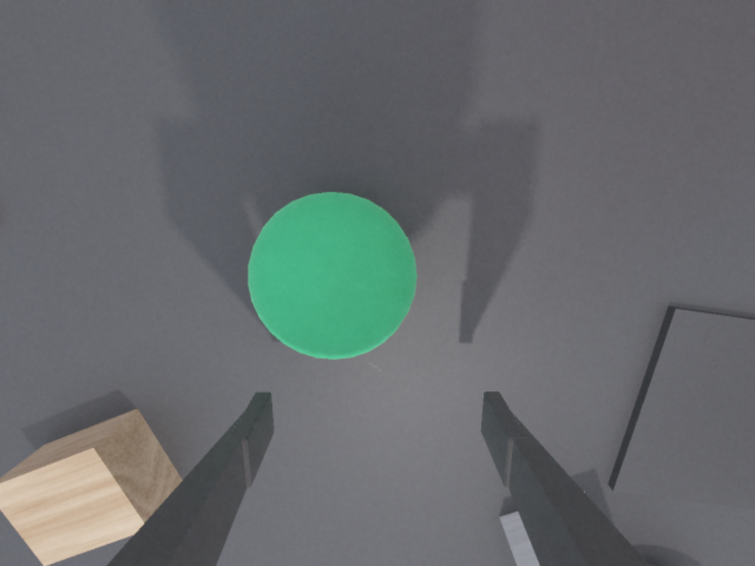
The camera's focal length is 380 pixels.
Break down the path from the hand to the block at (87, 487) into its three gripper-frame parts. 112 millimetres left / 42 millimetres down / 13 millimetres forward
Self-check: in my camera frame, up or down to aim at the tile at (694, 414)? Down
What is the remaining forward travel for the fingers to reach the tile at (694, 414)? 33 millimetres
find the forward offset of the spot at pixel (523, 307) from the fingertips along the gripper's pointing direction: 39 millimetres
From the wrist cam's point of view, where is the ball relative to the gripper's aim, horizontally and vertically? 12 millimetres left / 49 millimetres up
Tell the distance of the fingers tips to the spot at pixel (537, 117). 119 millimetres
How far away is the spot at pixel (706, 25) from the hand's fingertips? 173 millimetres
